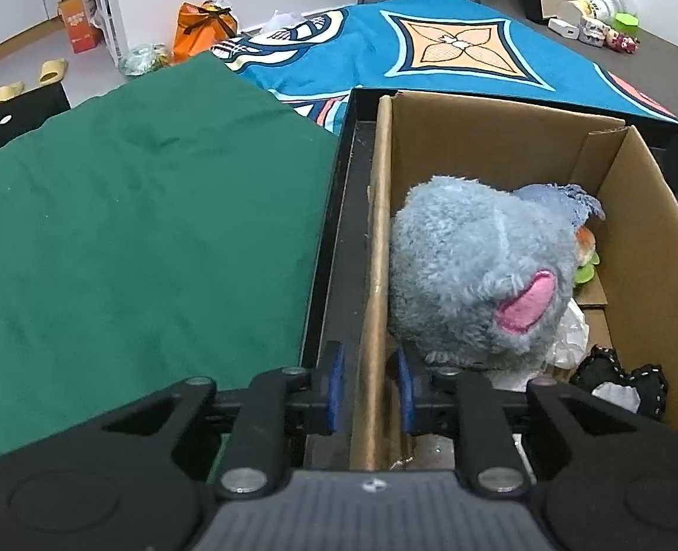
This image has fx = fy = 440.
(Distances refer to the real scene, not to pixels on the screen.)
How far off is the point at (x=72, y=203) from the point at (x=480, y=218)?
about 13.4 in

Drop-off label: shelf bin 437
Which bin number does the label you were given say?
Bin 437

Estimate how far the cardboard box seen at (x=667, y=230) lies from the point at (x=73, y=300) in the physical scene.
about 14.7 in

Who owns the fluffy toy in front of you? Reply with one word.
Unknown

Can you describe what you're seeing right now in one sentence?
My gripper is over the edge of an open cardboard box holding a fluffy grey plush and other items, with a green cloth to the left and a patterned blue cloth behind.

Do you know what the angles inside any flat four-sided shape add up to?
They add up to 360 degrees.

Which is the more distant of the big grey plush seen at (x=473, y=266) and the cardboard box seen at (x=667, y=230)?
the cardboard box

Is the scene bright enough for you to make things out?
Yes, the scene is well lit and the main objects are easy to see.

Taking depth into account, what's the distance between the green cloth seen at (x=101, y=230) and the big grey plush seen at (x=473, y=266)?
about 11.5 in

